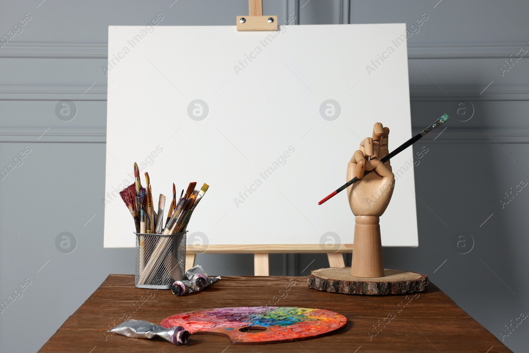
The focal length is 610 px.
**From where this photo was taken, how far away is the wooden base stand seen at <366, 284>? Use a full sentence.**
Looking through the camera, the wooden base stand seen at <366, 284> is about 41.5 inches away.

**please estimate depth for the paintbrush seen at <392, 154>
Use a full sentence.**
The camera's distance to the paintbrush seen at <392, 154> comes out to 44.7 inches.

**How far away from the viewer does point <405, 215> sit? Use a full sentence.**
From the lens, point <405, 215> is about 58.3 inches away.

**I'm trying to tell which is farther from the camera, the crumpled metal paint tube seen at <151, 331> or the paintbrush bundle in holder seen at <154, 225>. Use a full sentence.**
Of the crumpled metal paint tube seen at <151, 331> and the paintbrush bundle in holder seen at <154, 225>, the one sitting further away is the paintbrush bundle in holder.

